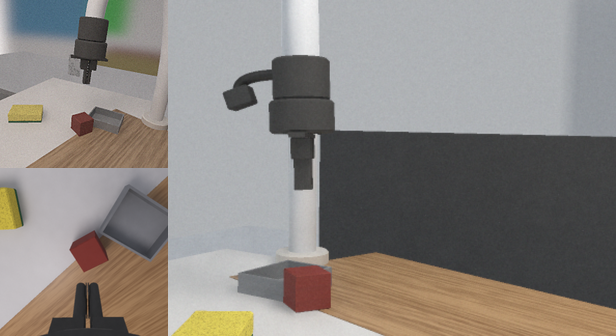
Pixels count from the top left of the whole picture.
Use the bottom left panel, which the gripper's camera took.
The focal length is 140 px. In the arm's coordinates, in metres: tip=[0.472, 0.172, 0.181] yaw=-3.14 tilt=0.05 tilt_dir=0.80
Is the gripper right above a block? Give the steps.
Block: at (88, 251)
Going straight down, the gripper lands at: (89, 252)
Offset right in the image ≈ 0.000 m
Offset up in the image ≈ 0.001 m
Image right, in the arm's axes = (cos(yaw), sin(yaw)) = (cos(-3.14), sin(-3.14)) = (-1.000, -0.002)
Image up, in the arm's axes = (-sin(yaw), cos(yaw)) = (0.002, -1.000)
Move = offset right × image right + offset up × image up = 0.000 × (-1.000, -0.002) + 0.001 × (0.002, -1.000) = (0.000, -0.001) m
New position = tip + move = (0.472, 0.172) + (0.000, -0.001) = (0.472, 0.171) m
Length of the move = √(0.000² + (-0.001)²) = 0.001 m
Lined up (within 0.02 m)? 0.001 < 0.02, so yes
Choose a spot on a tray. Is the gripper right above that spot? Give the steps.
Tray: at (139, 223)
Going straight down, the gripper lands at: (89, 252)
Offset right in the image ≈ 0.090 m
Offset up in the image ≈ 0.038 m
Image right, in the arm's axes = (cos(yaw), sin(yaw)) = (cos(-3.14), sin(-3.14)) = (-1.000, -0.002)
Image up, in the arm's axes = (-sin(yaw), cos(yaw)) = (0.002, -1.000)
Move = offset right × image right + offset up × image up = 0.090 × (-1.000, -0.002) + 0.038 × (0.002, -1.000) = (-0.090, -0.038) m
New position = tip + move = (0.472, 0.172) + (-0.090, -0.038) = (0.382, 0.134) m
Length of the move = √((-0.090)² + (-0.038)²) = 0.098 m
Lined up (within 0.02 m)? 0.098 ≥ 0.02, so no
